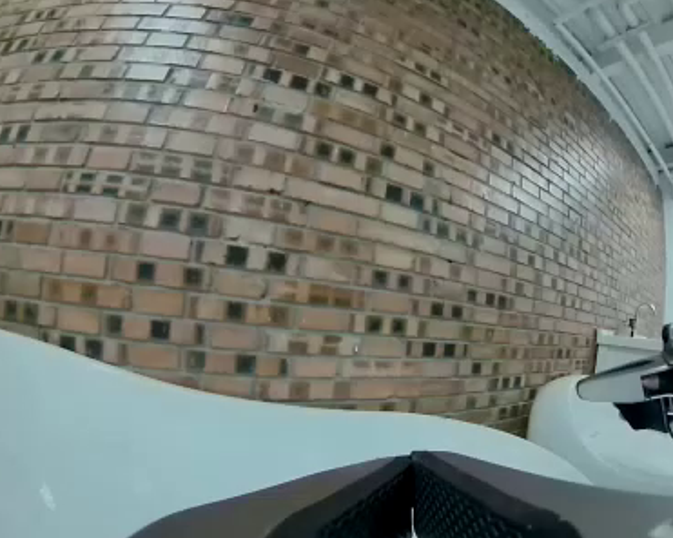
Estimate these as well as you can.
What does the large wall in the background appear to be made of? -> The wall appears to be made of brick.
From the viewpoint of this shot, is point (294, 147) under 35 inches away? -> Yes.
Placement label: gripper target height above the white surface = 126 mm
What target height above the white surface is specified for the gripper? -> The specified target height is 126 mm.
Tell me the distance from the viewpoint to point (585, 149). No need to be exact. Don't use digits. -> Forty-two inches.
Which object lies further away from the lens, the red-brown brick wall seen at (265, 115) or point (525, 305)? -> Point (525, 305).
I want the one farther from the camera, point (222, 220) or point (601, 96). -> Point (601, 96).
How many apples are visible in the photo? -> None
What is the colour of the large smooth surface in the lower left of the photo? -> White
